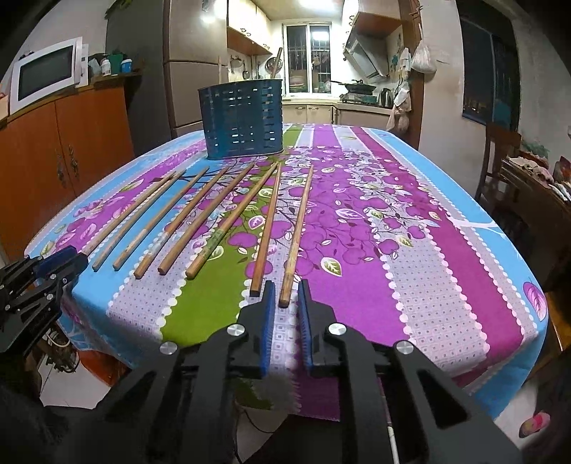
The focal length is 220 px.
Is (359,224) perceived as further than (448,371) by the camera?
Yes

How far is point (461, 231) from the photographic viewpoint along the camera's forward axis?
7.00 inches

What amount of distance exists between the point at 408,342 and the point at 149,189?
0.361m

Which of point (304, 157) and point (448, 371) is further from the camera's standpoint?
point (304, 157)

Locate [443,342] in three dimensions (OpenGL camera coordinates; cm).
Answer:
(9.1, -6.2, -9.1)

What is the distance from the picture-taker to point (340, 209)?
21.3 centimetres

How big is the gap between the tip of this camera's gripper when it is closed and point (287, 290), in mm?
4

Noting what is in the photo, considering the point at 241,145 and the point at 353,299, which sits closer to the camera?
the point at 353,299

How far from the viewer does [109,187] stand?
33.6 centimetres

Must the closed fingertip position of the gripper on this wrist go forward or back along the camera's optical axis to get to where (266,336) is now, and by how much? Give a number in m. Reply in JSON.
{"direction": "back", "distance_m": 0.049}

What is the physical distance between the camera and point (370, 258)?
15.5 cm

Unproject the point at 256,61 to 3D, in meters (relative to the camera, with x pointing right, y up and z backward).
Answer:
(-0.489, 2.836, -2.704)

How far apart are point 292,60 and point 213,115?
3.654 metres

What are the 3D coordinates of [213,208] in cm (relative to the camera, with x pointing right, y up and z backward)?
(-7.8, 2.9, -22.2)

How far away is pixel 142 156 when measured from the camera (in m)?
0.517

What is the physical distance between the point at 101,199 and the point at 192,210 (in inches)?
9.65

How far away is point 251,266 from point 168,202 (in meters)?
0.157

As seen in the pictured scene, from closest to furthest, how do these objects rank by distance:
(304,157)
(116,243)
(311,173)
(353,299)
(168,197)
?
(353,299)
(116,243)
(168,197)
(311,173)
(304,157)

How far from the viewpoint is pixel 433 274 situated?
0.137 metres

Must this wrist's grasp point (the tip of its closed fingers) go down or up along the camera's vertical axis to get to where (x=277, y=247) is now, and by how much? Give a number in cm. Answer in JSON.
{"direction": "up", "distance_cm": 2.7}

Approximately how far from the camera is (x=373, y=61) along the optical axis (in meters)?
1.575

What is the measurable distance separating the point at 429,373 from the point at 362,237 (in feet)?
0.443

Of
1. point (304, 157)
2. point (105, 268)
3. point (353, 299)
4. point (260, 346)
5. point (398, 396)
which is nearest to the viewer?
point (398, 396)

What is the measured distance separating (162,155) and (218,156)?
238 millimetres

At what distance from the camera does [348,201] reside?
0.224 metres

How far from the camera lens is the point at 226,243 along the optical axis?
0.175 meters

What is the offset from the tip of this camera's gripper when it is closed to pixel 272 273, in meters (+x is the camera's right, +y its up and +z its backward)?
(-0.011, 0.011, -0.018)
